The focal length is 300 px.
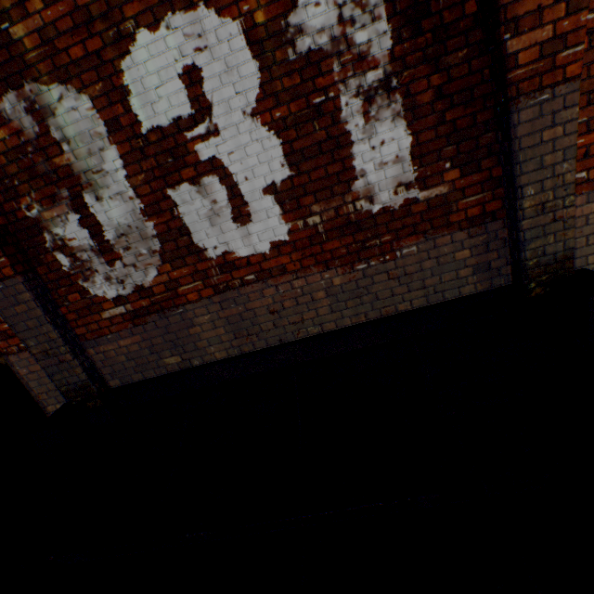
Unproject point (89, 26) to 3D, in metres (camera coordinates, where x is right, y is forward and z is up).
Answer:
(-1.63, 2.33, 2.12)

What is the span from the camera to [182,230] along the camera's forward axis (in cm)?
287

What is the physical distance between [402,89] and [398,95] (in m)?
0.04

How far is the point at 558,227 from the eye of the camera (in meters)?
2.51

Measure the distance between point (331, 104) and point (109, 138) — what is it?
1.95 m

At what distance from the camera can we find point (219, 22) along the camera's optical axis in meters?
2.28

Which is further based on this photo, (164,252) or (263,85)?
(164,252)

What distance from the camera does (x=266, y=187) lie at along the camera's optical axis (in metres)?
2.69

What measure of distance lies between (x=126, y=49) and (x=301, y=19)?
4.60 ft

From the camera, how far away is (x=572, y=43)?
2.04 metres

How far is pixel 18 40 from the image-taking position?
238cm

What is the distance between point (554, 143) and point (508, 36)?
84cm

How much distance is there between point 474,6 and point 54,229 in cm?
404

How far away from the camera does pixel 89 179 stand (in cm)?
274

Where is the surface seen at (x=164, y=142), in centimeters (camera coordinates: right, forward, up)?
(-116, 260, 135)

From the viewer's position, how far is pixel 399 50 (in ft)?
7.49

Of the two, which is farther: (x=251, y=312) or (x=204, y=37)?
(x=251, y=312)

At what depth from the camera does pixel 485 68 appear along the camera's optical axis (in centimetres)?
229

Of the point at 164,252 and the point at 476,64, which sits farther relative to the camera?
the point at 164,252

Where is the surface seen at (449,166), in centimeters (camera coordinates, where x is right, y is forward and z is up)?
(131, 255, 112)

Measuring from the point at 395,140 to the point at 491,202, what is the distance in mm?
1026
